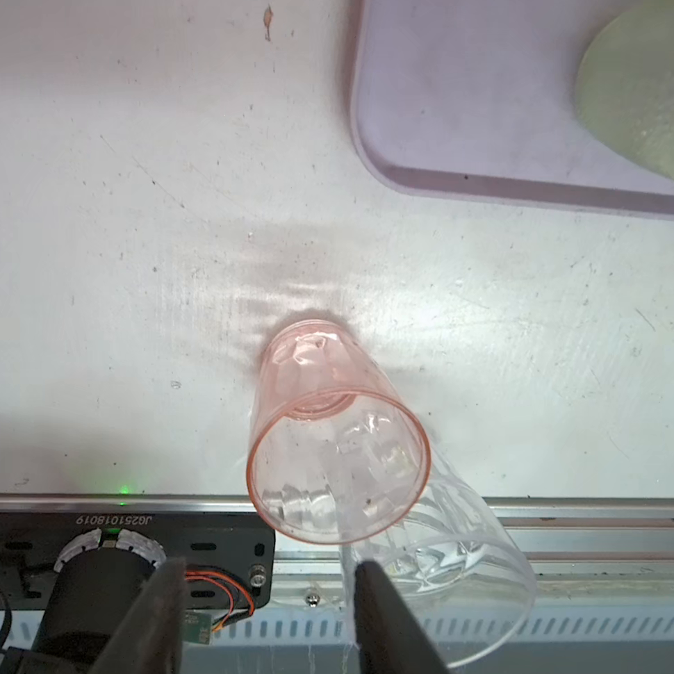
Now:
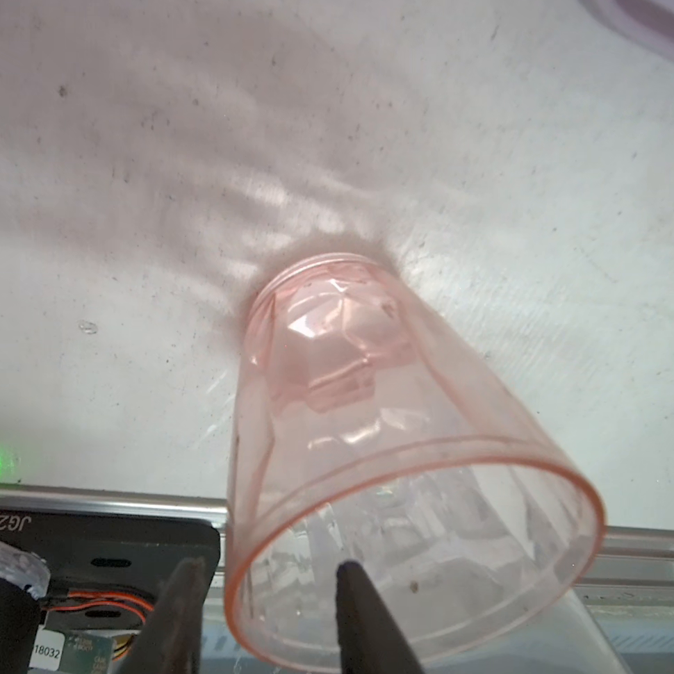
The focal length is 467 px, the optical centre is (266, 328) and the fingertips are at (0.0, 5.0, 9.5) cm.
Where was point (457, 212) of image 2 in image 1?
[367, 287]
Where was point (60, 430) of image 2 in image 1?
[165, 452]
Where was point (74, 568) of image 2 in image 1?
[180, 553]
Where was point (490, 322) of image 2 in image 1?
[415, 345]
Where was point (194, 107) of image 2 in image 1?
[215, 263]
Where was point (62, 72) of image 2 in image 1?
[154, 261]
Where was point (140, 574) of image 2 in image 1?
[223, 556]
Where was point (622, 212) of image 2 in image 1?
[470, 268]
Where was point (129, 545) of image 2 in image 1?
[214, 531]
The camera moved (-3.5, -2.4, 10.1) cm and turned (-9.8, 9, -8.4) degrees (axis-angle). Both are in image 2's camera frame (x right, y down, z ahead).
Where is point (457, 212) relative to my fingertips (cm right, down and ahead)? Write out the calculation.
In image 1: (367, 287)
Lens distortion: small
Corrected for the turn = (367, 287) rotated by (9.8, -9, 8.4) degrees = (305, 217)
Parallax in x = 305 − 457 = -152 px
Pixels from centre = 305 − 266 = 39 px
Depth = (focal length × move right − pixels from centre × move ahead) ÷ parallax = (467 × (-3.5) − 39 × 10.1) ÷ (-152) = (-1634.5 − 393.9) ÷ (-152) = -2028.4 ÷ (-152) = 13.3 cm
Right of the camera ≈ 5.4 cm
Down from the camera ≈ -3.1 cm
Offset = (right, down, depth) − fingertips = (5.4, -3.1, 13.3) − (0.0, 5.0, 9.5) = (5.4, -8.1, 3.8) cm
Between the fingers? no
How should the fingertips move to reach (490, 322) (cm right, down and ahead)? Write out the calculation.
In image 1: (415, 345)
Lens distortion: small
Corrected for the turn = (415, 345) rotated by (9.8, -9, 8.4) degrees = (340, 281)
Parallax in x = 340 − 490 = -150 px
Pixels from centre = 340 − 266 = 74 px
Depth = (focal length × move right − pixels from centre × move ahead) ÷ parallax = (467 × (-3.5) − 74 × 10.1) ÷ (-150) = (-1634.5 − 747.4) ÷ (-150) = -2381.9 ÷ (-150) = 15.9 cm
Right of the camera = (x − centre x) × depth ÷ focal length = (490 − 266) × 15.9 ÷ 467 = 7.6 cm
Down from the camera = (y − centre y) × depth ÷ focal length = (322 − 328) × 15.9 ÷ 467 = -0.2 cm
Offset = (right, down, depth) − fingertips = (7.6, -0.2, 15.9) − (0.0, 5.0, 9.5) = (7.6, -5.2, 6.4) cm
Between the fingers? no
